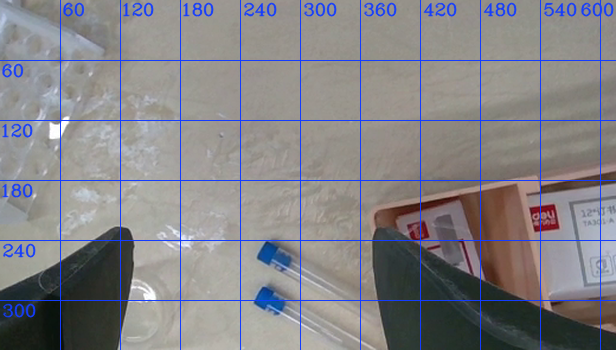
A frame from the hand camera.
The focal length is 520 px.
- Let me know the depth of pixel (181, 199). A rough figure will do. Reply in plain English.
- Approximately 0.33 m.
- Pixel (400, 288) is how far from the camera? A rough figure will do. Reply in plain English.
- Maybe 0.12 m.
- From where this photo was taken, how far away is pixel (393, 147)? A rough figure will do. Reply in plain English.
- The camera is 0.31 m from pixel (393, 147).
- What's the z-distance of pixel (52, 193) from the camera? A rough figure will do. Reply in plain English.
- About 0.34 m from the camera.
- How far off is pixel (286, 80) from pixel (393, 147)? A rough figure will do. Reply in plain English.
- Straight line: 0.08 m.
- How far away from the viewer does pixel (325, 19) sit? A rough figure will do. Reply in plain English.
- Around 0.32 m.
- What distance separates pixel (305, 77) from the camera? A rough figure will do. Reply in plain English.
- I'd estimate 0.32 m.
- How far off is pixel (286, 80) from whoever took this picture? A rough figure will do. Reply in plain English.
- 0.32 m from the camera.
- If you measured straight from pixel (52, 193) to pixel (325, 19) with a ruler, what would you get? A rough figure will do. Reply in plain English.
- Close to 0.22 m.
